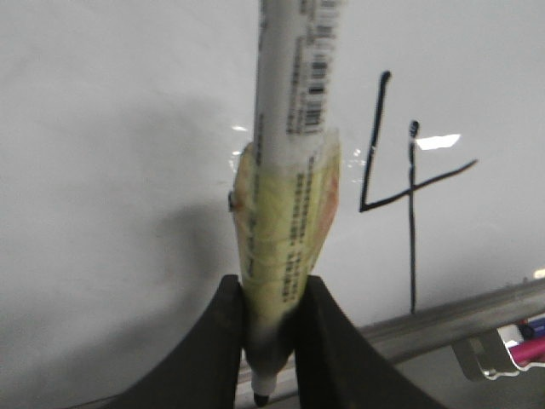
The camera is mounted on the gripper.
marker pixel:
290,171
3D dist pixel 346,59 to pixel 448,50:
0.05 metres
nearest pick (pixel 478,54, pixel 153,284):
pixel 153,284
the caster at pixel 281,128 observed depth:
caster not found
